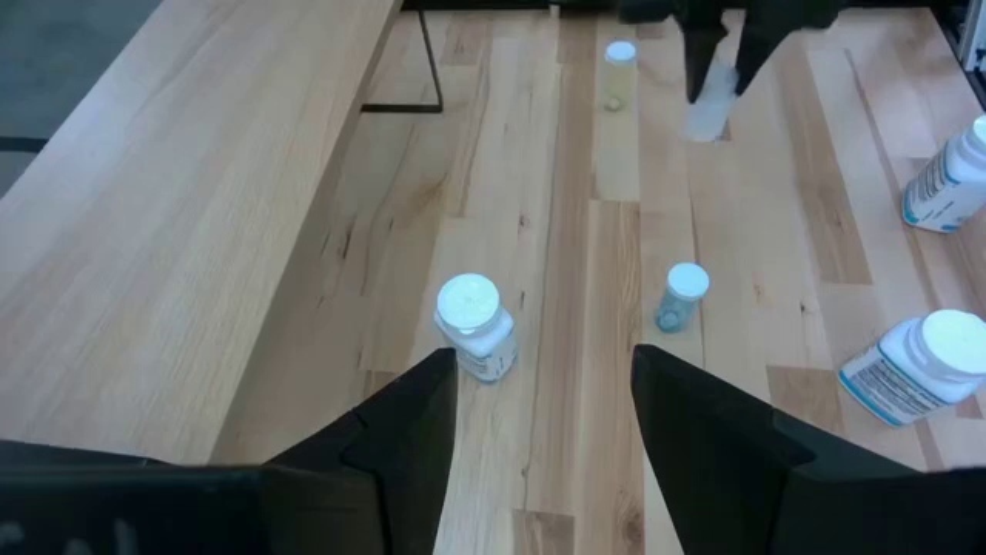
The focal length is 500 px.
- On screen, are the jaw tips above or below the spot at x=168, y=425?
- above
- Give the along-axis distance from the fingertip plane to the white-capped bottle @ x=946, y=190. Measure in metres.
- approx. 0.275 metres
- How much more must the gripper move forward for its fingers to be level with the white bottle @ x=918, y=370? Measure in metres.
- approx. 0.155 metres
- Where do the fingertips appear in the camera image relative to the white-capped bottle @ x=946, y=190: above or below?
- below
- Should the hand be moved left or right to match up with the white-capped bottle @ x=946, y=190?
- right
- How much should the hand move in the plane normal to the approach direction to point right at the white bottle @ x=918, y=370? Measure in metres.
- right: 0.232 metres, down: 0.089 metres
